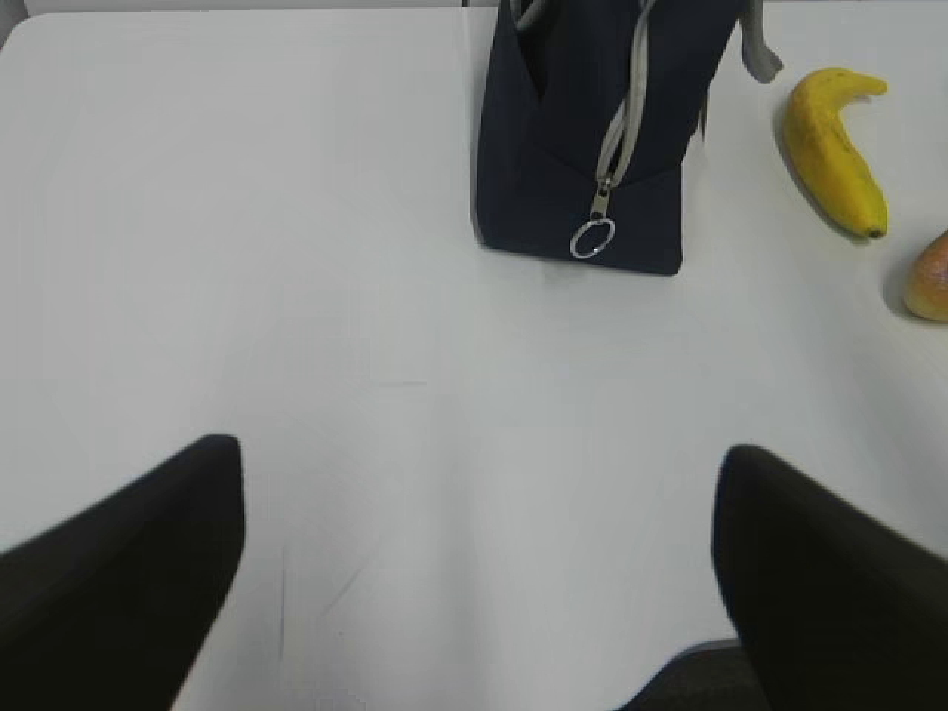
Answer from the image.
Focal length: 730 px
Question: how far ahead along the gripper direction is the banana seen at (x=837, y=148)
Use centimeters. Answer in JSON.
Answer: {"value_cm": 36.4}

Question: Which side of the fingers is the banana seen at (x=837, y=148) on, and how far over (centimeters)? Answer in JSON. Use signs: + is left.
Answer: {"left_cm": -21.9}

